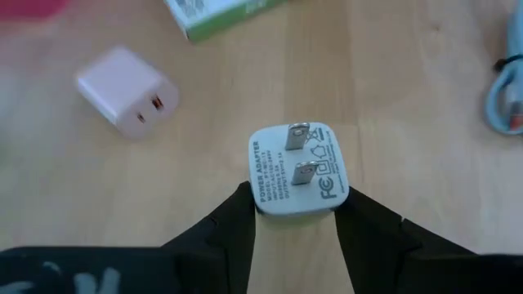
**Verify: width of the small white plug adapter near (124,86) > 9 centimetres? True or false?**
false

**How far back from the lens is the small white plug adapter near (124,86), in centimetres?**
15.3 centimetres

